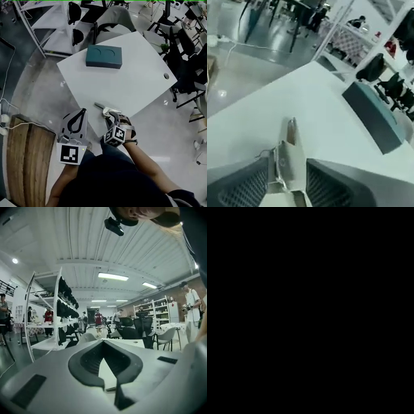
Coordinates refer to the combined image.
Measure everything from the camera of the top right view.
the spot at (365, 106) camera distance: 378 millimetres.
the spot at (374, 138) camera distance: 357 millimetres.
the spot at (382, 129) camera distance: 339 millimetres.
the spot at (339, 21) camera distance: 1101 millimetres.
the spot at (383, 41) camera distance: 743 millimetres.
